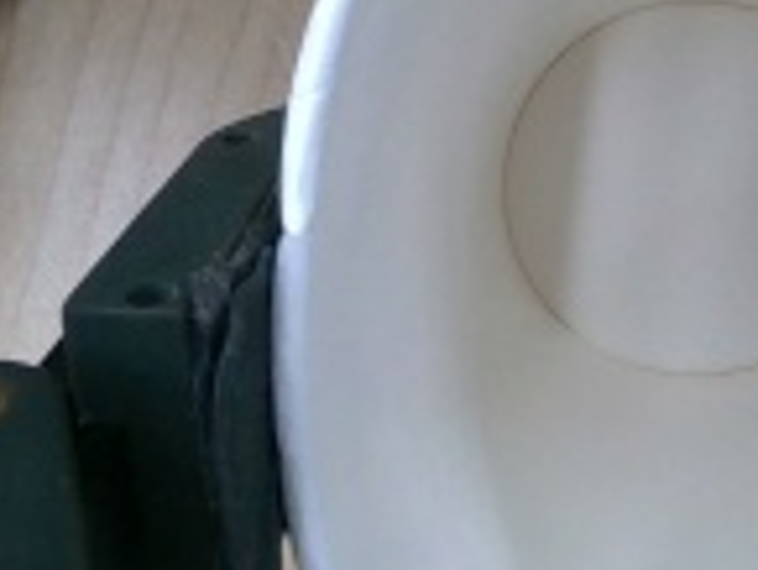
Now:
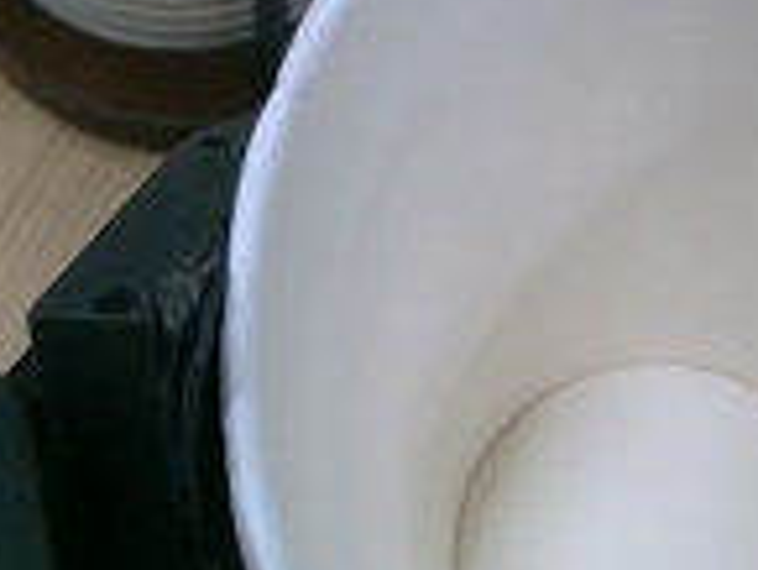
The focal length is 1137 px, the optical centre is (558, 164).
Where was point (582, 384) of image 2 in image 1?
hidden
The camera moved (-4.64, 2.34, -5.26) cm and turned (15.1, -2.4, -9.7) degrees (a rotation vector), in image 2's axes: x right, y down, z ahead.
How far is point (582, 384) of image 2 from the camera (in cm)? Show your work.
Match in image 1: hidden, so can't triangulate
Estimated depth ~ 13.8 cm
